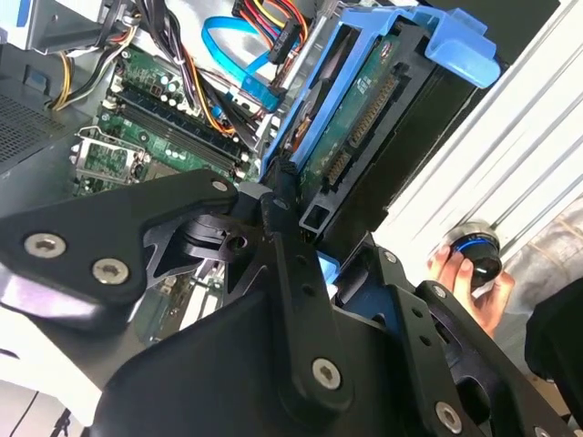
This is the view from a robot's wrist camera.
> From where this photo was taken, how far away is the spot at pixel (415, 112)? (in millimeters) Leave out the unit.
108
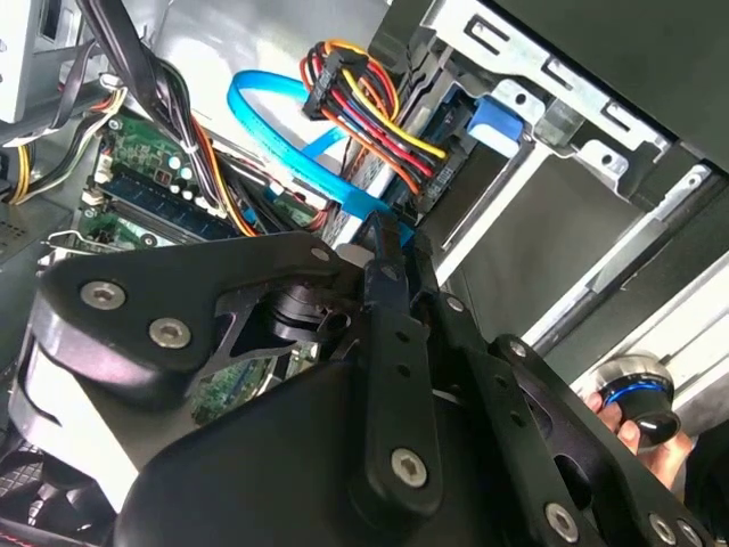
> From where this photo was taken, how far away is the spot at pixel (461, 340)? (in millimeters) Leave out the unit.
111
